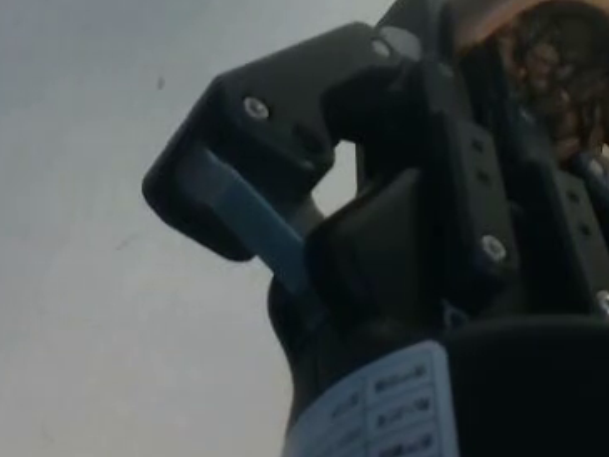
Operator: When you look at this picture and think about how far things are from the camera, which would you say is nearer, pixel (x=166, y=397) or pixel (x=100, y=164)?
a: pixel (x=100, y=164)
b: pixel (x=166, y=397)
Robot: a
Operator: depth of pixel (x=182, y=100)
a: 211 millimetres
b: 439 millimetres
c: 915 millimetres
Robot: b
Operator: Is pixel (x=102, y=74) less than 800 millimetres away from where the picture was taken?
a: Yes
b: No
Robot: a
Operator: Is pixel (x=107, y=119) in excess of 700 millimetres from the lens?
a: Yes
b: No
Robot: b
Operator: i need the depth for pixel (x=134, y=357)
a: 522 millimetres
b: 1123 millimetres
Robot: a
